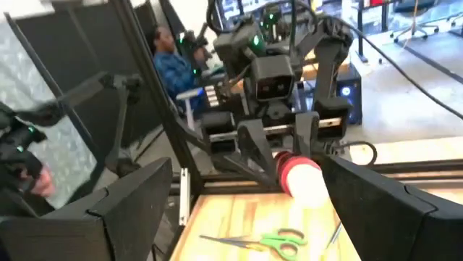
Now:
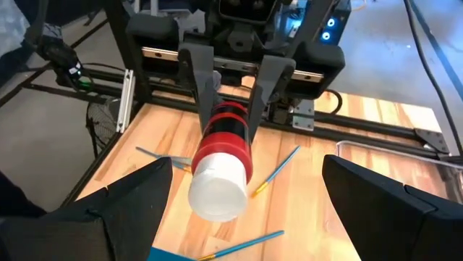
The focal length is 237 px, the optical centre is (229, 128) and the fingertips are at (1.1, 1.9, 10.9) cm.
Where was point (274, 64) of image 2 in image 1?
[304, 117]
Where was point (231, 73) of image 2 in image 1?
[274, 138]
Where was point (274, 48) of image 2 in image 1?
[300, 111]
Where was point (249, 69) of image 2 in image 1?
[286, 130]
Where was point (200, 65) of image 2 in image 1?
[255, 133]
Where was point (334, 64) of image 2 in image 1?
[344, 107]
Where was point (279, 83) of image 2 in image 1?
[312, 130]
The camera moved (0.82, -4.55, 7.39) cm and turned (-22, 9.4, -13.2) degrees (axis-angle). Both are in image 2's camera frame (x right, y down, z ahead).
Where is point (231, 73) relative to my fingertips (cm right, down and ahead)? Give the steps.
Match in image 1: (274, 138)
Lens distortion: small
Corrected for the turn = (274, 138) rotated by (22, -9.4, 13.2) degrees = (243, 51)
Parallax in y = 51 - 73 = -22 px
Pixels from centre = 51 - 128 = -77 px
Depth = (focal length * move down - pixels from centre * move ahead) / parallax = (237 * (-4.55) - (-77) * 7.39) / (-22) = (-1078.35 - (-569.03)) / (-22) = -509.32 / (-22) = 23.2 cm
Right of the camera = (x - centre x) * depth / focal length = (231 - 229) * 23.2 / 237 = 0.2 cm
Down from the camera = (y - centre y) * depth / focal length = (73 - 128) * 23.2 / 237 = -5.4 cm
From the fingertips = (right, down, depth) - fingertips = (0.2, -5.4, 23.2) - (1.1, 1.9, 10.9) = (-0.9, -7.3, 12.3) cm
Would the fingertips close on that exact spot? no
